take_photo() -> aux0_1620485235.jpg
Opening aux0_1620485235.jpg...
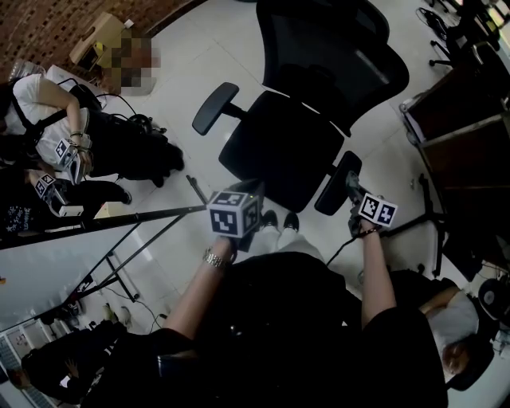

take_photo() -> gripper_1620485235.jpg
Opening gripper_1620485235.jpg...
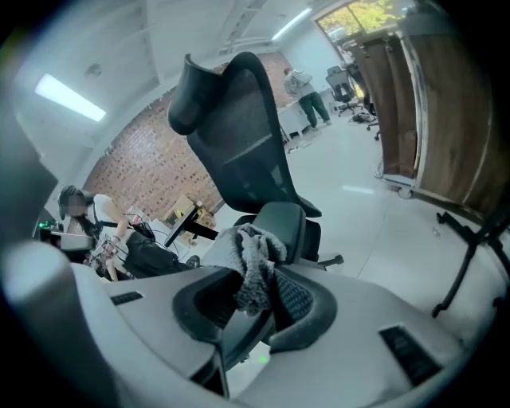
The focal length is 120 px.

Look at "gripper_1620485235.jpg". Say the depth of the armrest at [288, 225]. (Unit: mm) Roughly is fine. About 140 mm
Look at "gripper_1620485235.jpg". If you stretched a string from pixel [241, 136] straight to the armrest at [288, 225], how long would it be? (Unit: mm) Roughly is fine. About 330 mm
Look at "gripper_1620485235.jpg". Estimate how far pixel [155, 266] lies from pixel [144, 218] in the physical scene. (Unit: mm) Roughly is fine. About 1796 mm
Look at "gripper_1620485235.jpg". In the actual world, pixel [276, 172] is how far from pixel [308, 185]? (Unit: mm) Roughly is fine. About 1154 mm
